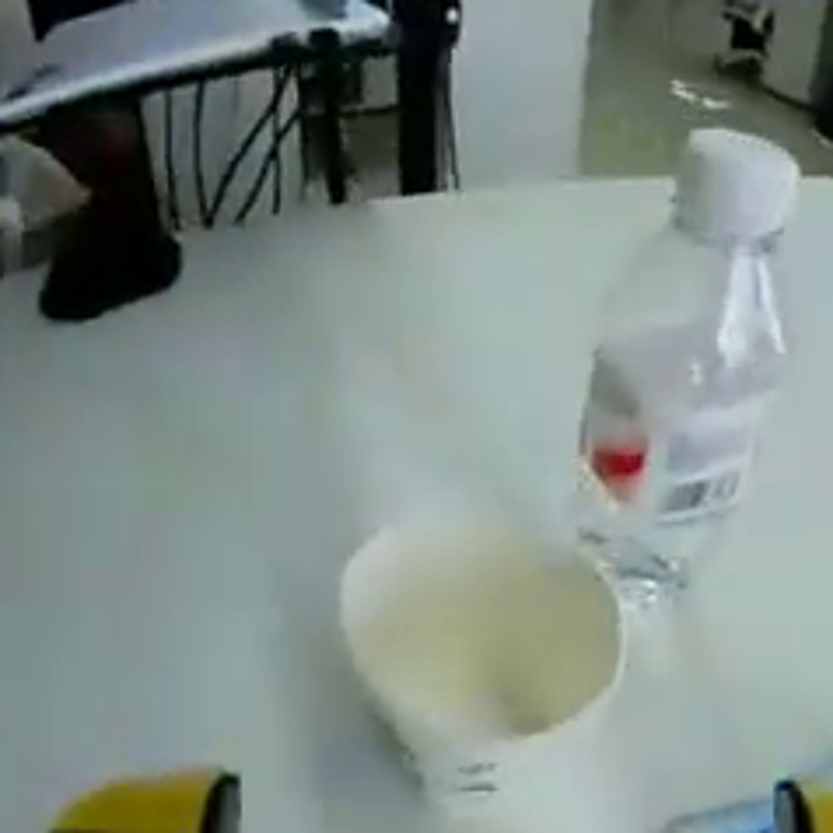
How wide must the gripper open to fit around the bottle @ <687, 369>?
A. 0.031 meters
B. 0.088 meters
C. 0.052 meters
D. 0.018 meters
C
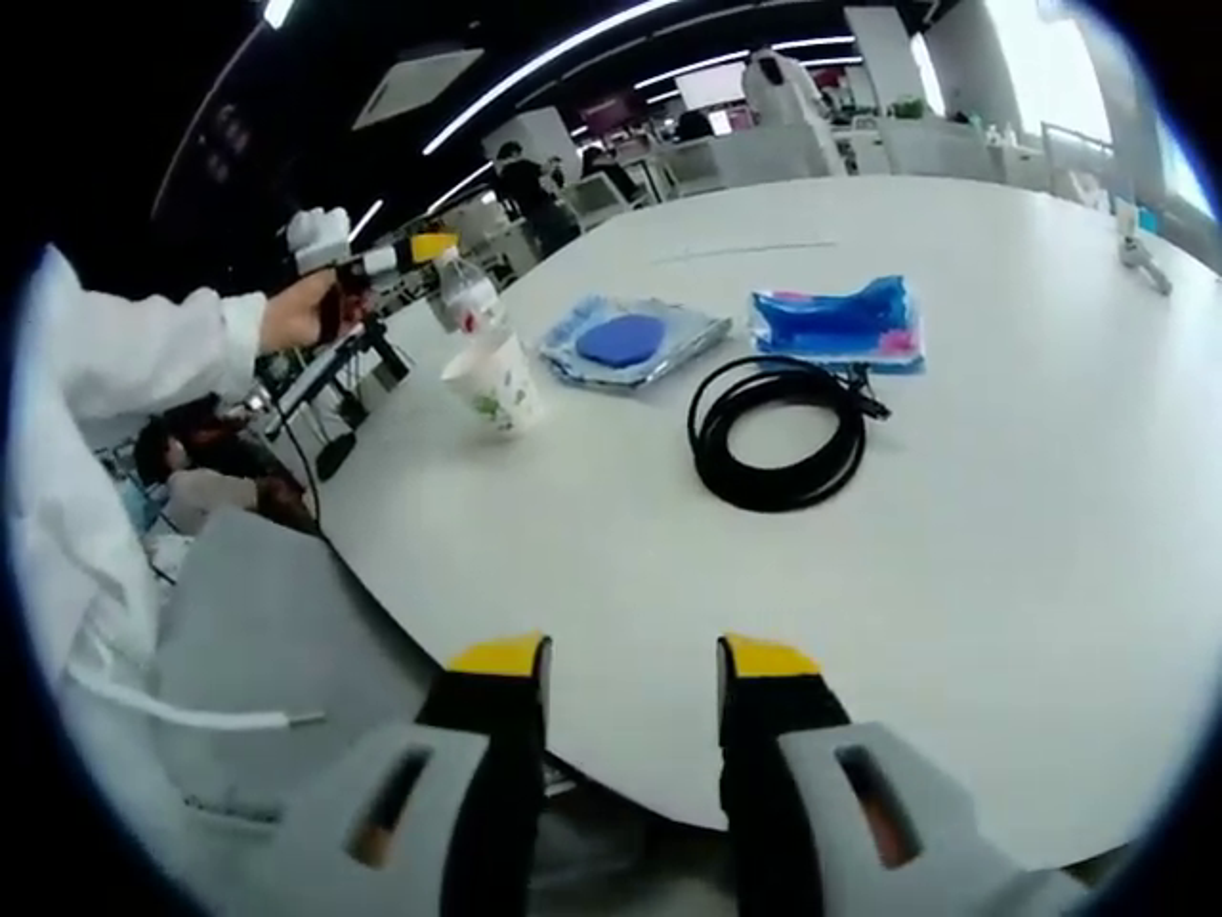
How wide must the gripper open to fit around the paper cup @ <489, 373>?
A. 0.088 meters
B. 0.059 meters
B
